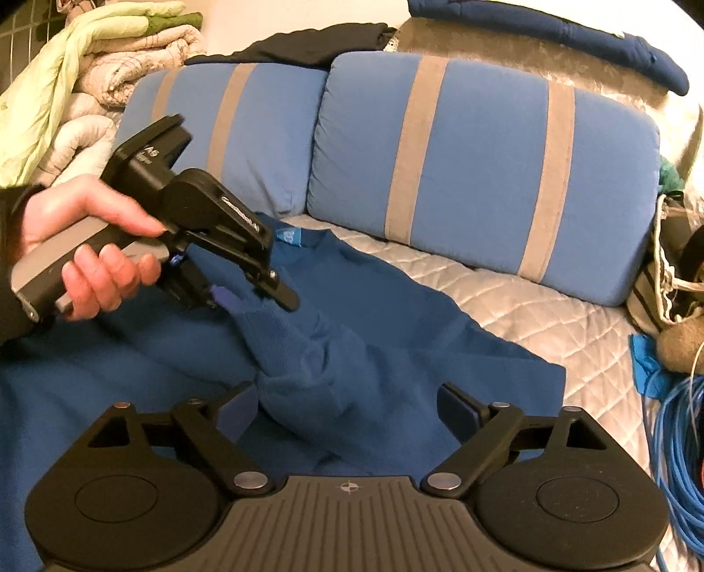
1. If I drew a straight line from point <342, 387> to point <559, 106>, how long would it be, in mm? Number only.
486
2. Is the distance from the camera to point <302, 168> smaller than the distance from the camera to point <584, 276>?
No.
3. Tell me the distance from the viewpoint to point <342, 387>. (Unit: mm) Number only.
279
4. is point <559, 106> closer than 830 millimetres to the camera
Yes.
